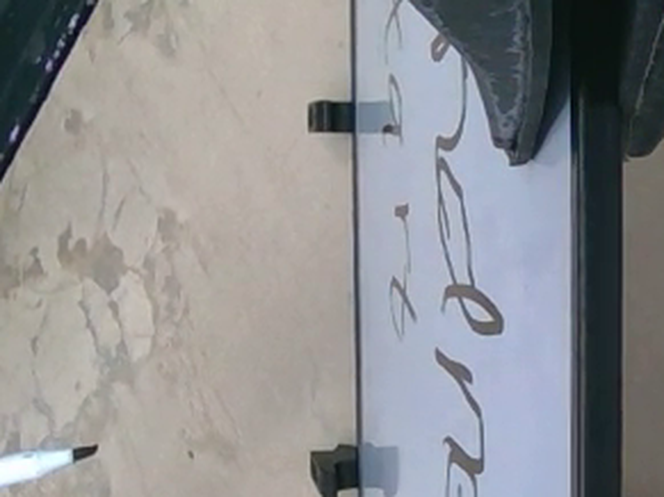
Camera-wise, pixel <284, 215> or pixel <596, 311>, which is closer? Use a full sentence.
When pixel <284, 215> and pixel <596, 311> are compared by distance to the camera, the closer is pixel <596, 311>.

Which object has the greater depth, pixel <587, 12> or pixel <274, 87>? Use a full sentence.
Between pixel <587, 12> and pixel <274, 87>, the greater distance from the camera belongs to pixel <274, 87>.

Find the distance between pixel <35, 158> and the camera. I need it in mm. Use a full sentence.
The estimated depth of pixel <35, 158> from the camera is 553 millimetres.

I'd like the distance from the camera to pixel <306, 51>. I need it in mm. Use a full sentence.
From where the picture was taken, pixel <306, 51> is about 451 millimetres away.

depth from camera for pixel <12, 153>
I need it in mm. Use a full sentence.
The distance from the camera to pixel <12, 153> comes out to 564 millimetres.

